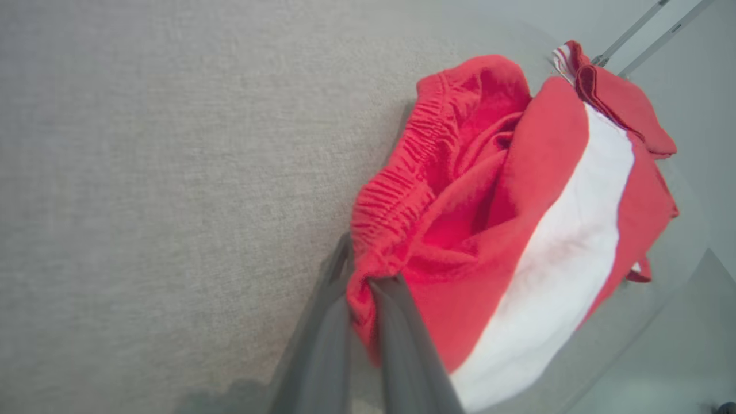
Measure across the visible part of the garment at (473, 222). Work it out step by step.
Physical size: about 12.1 cm
Edges: (389, 159), (592, 312)
Size in pixels = sqrt((592 - 389)^2 + (312 - 159)^2) = 254 px
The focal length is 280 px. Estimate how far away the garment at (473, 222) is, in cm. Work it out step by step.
Depth = focal length * physical size / size in pixels = 280 * 12.1 / 254 = 13.3 cm
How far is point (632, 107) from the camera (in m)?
0.330
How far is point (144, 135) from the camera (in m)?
0.127
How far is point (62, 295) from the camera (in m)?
0.093
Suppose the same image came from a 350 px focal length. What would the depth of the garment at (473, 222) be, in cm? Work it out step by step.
Depth = focal length * physical size / size in pixels = 350 * 12.1 / 254 = 16.7 cm
